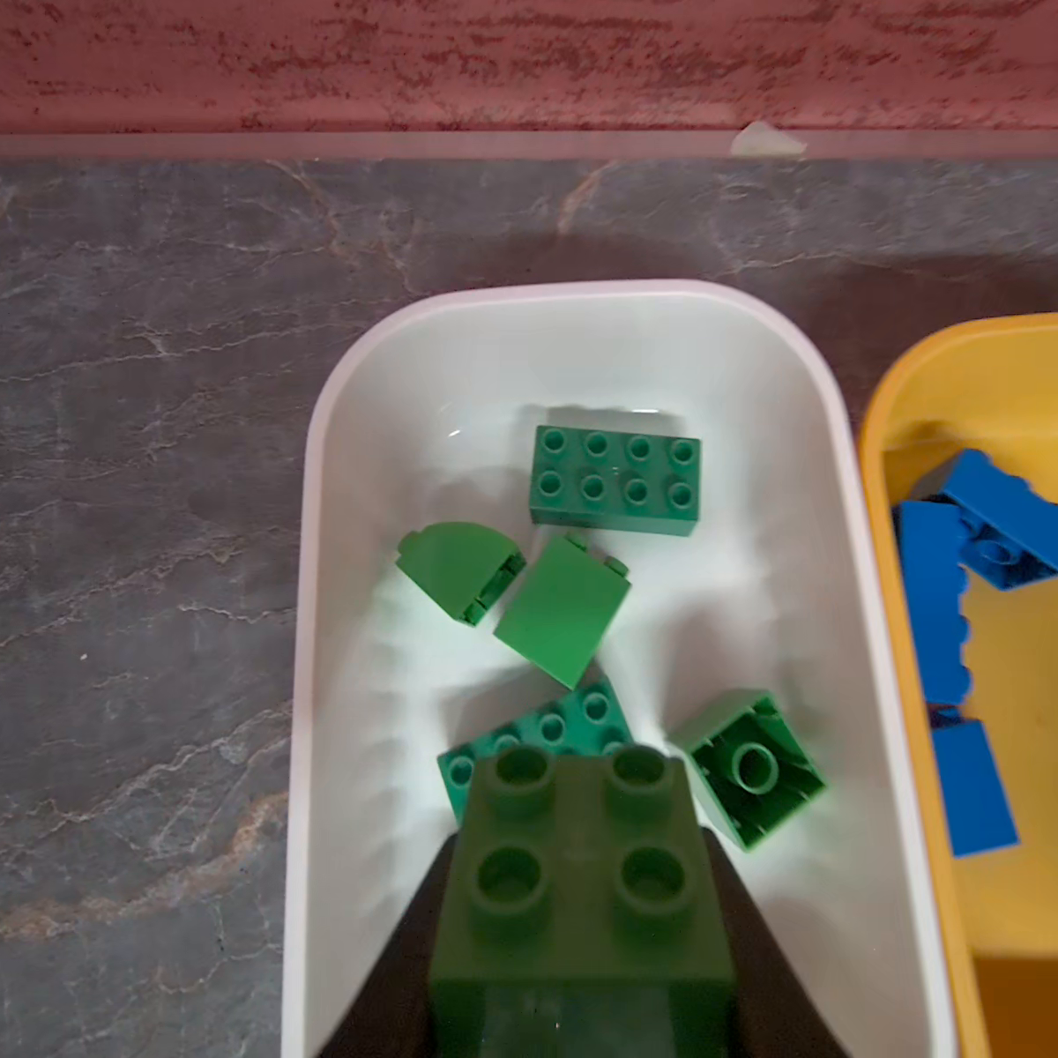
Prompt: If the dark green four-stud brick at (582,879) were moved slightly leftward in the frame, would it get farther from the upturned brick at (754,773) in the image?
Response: Yes.

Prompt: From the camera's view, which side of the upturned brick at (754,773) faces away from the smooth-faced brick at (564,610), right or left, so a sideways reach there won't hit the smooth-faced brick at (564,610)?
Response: Right.

